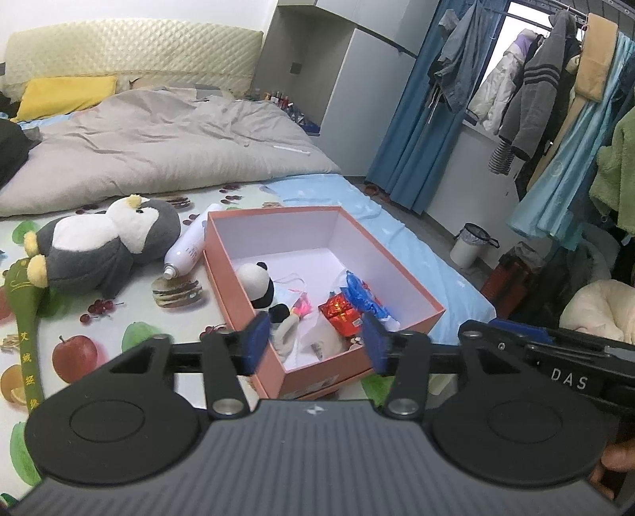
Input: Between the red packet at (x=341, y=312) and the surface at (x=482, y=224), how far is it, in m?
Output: 2.067 m
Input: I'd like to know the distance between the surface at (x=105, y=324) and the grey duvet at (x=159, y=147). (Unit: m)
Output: 0.549 m
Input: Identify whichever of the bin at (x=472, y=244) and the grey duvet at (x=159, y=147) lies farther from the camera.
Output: the bin
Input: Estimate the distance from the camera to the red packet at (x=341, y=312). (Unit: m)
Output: 0.536 m
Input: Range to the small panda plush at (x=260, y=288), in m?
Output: 0.446 m
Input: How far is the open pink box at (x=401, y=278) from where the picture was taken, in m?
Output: 0.544 m
